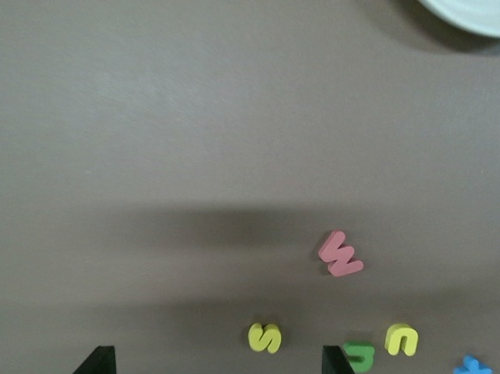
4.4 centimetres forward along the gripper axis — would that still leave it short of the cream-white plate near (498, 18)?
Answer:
yep
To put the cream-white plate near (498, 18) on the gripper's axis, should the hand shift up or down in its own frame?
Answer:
up
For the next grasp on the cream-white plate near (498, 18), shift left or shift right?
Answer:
right
